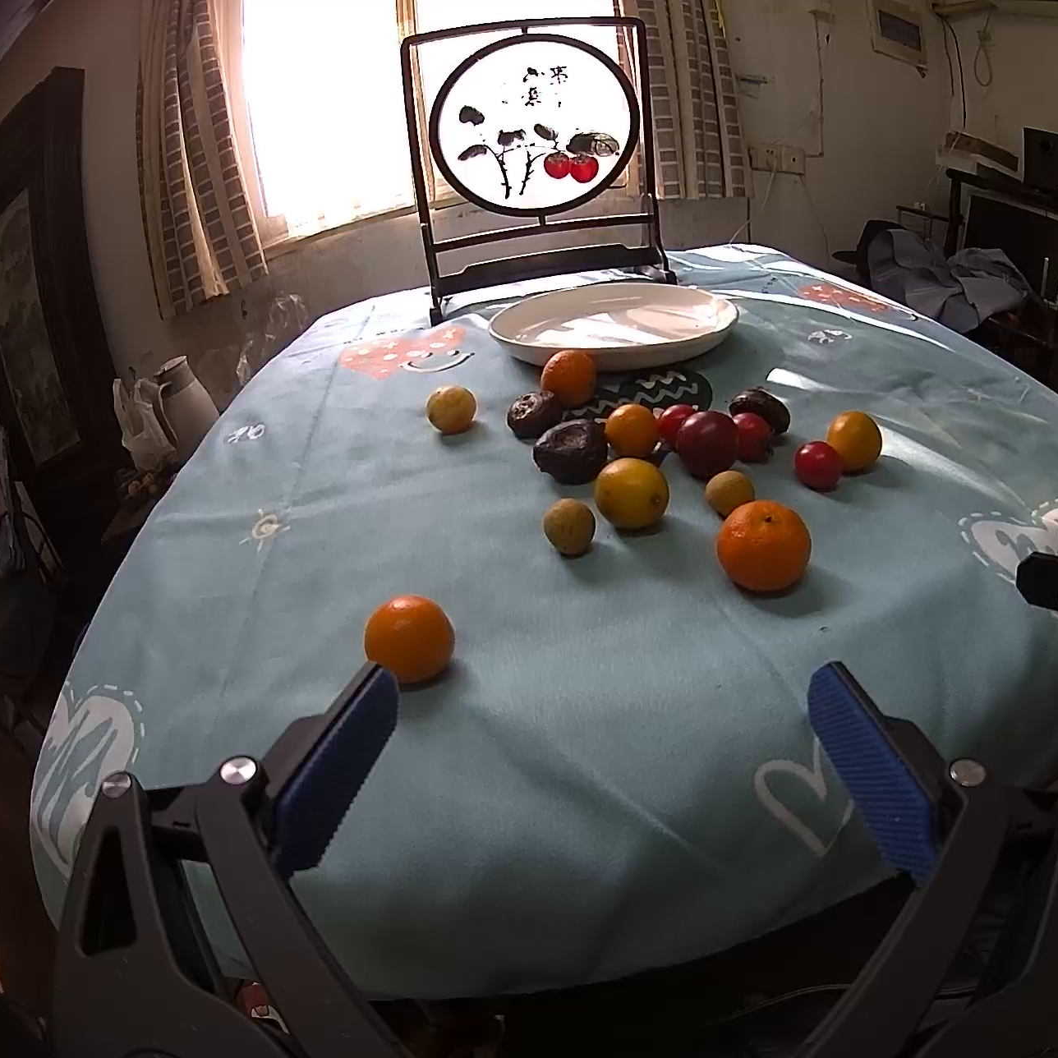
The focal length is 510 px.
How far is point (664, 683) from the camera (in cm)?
18.4
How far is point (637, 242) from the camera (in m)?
1.27
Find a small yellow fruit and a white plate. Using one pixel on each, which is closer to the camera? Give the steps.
Small yellow fruit: at (452, 409), depth ≈ 36.9 cm
White plate: at (630, 324), depth ≈ 53.8 cm
Compare the depths: 36.9 < 53.8
Closer to the camera: small yellow fruit
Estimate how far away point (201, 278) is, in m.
0.81
